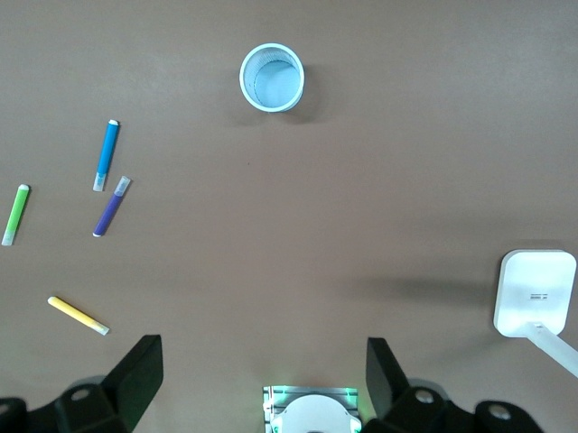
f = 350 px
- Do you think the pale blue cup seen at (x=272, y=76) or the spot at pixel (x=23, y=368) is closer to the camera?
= pale blue cup seen at (x=272, y=76)
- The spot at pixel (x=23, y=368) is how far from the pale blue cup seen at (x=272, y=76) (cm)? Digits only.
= 81.3
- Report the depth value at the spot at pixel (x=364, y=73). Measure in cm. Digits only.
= 56.5
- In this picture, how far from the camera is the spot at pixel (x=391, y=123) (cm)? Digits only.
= 58.1
